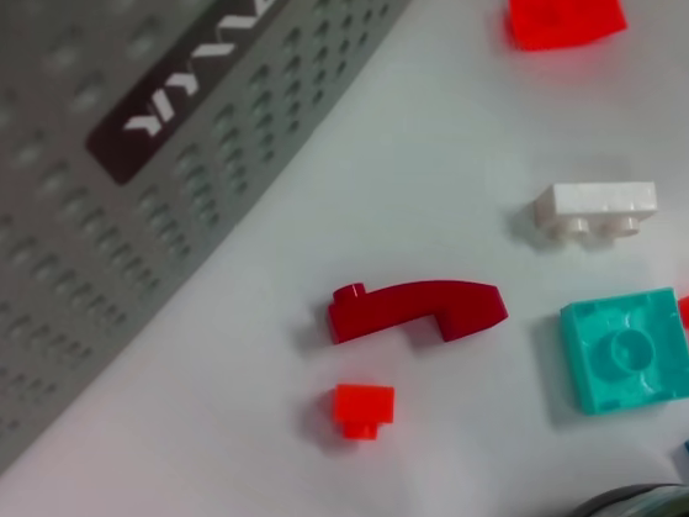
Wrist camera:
The small green block appears at a camera distance of 21.4 centimeters.
The physical width of the small green block comes out to 3.3 centimeters.
